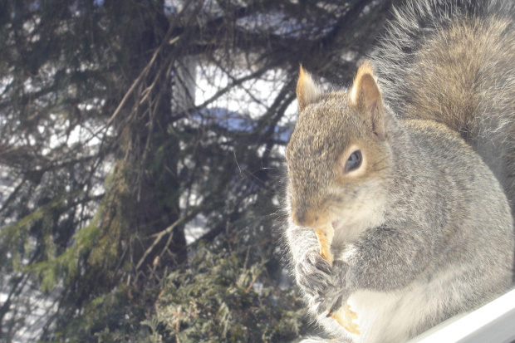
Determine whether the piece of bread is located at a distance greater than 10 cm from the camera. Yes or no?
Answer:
Yes.
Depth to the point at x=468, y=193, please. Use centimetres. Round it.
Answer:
30 cm from the camera.
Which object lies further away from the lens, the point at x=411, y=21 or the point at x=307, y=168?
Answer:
That would be the point at x=411, y=21.
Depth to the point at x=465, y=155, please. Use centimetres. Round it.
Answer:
Around 32 cm.
